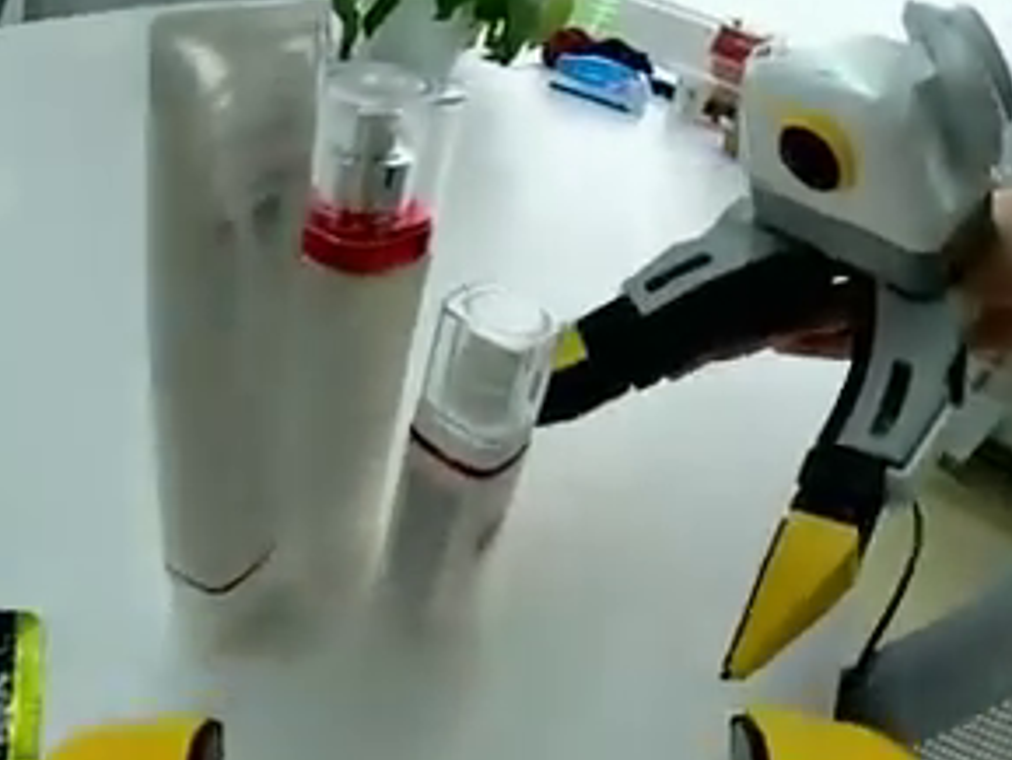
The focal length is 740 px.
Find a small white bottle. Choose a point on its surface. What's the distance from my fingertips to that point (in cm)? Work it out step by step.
Where the fingertips would meet: pixel (465, 673), depth ≈ 12.4 cm
Small white bottle: pixel (477, 397), depth ≈ 18.9 cm
Ahead = object depth - fingertip depth = 18.9 - 12.4 = 6.5 cm
Right of the fingertips ≈ 0.2 cm
Down from the fingertips ≈ -4.8 cm
Total distance = sqrt(ahead^2 + right^2 + down^2) = sqrt(6.5^2 + 0.2^2 + (-4.8)^2) = 8.1 cm
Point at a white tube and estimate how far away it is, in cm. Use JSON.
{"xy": [236, 71], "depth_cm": 12.7}
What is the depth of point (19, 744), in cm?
16.9
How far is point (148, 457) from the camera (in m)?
0.282
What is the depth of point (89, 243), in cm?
40.3
